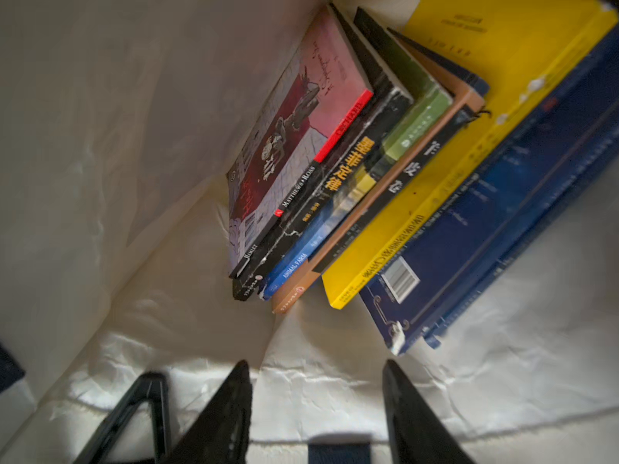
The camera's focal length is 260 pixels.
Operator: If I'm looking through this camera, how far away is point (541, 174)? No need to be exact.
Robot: Approximately 13 cm.
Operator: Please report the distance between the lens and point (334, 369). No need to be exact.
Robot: Somewhere near 18 cm.
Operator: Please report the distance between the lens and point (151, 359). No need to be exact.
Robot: That's 17 cm.
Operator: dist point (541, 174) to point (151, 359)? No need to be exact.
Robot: About 24 cm, straight-line.
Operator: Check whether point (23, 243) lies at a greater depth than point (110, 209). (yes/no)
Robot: no
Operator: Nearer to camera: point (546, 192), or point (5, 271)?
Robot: I'd say point (5, 271).
